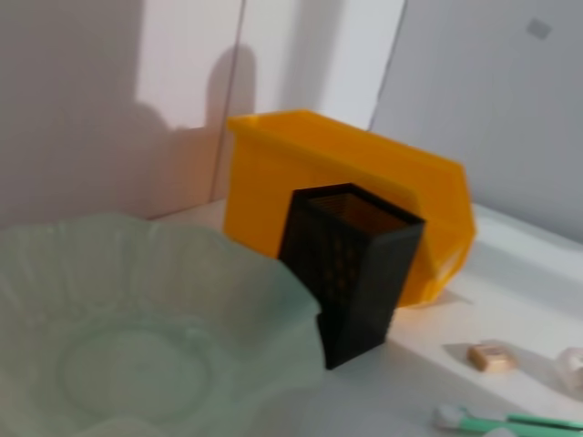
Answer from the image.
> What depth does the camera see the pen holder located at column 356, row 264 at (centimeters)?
36 centimeters from the camera.
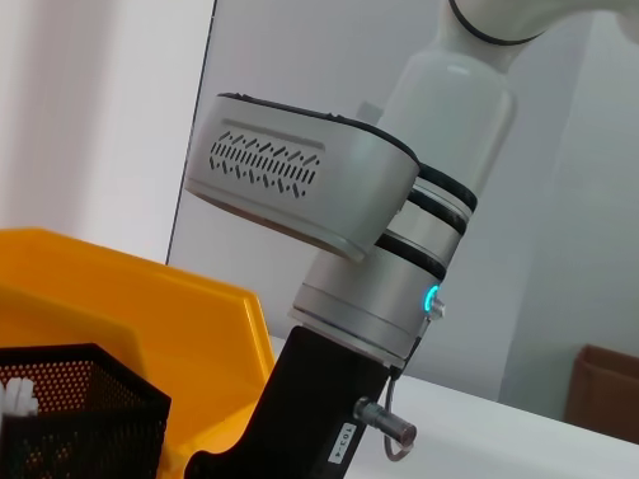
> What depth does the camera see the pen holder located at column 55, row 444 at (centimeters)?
30 centimeters from the camera.
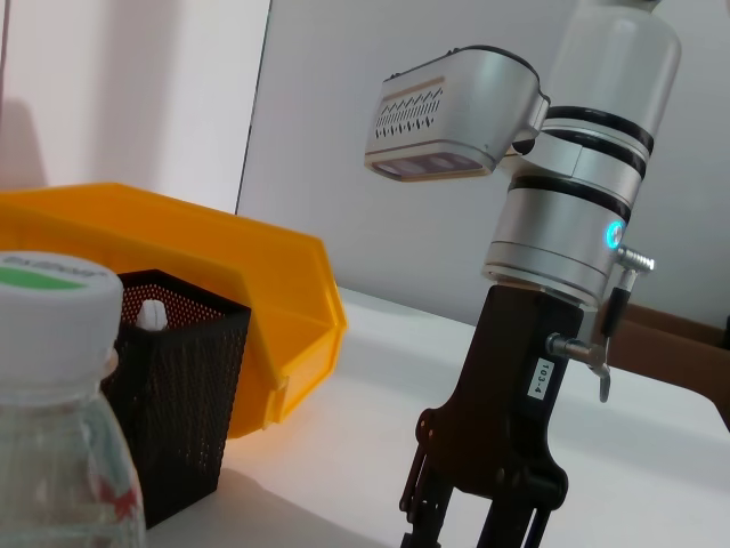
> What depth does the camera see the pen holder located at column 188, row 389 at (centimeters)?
34 centimeters from the camera.
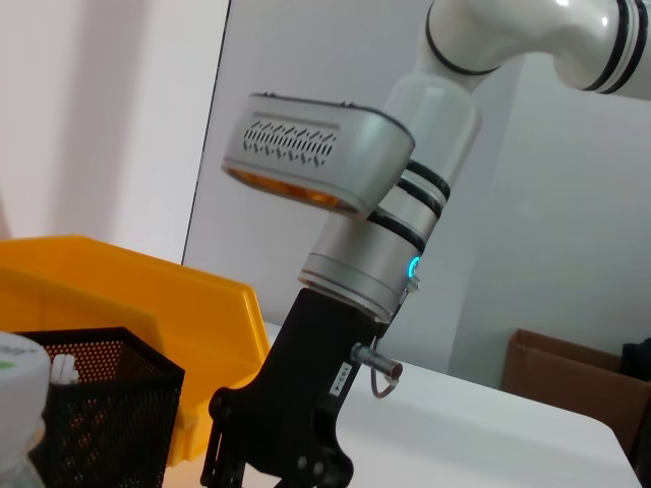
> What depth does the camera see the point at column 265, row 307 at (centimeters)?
89 centimeters from the camera.
